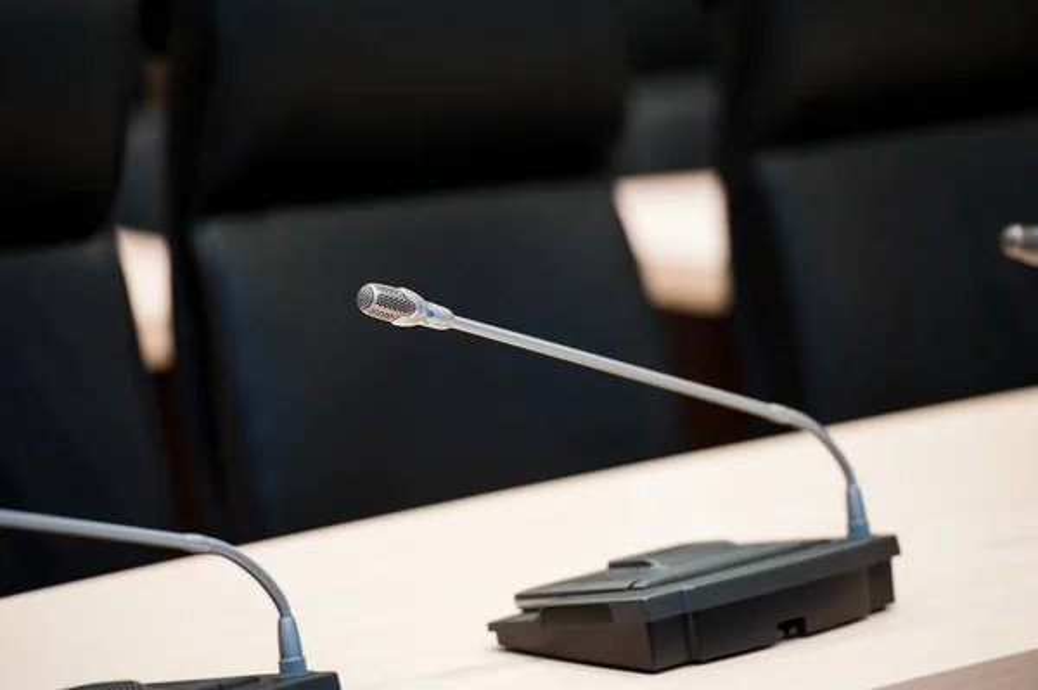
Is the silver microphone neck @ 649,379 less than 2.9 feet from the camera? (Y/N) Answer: N
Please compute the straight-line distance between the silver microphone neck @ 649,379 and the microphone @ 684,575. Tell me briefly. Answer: Looks like 0.4 feet.
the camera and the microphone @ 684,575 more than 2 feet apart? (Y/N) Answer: Y
